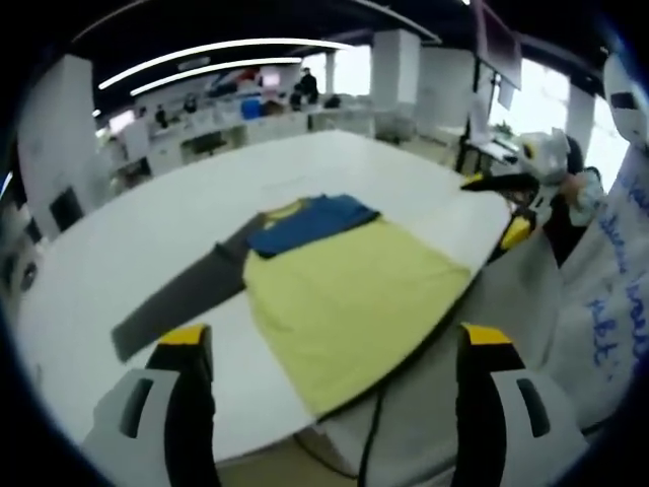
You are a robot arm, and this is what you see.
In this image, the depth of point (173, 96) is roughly 3921 mm.
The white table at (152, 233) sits 451 mm from the camera.
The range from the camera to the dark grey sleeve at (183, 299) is 307 mm.
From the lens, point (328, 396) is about 211 mm away.
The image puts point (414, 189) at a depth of 654 mm.
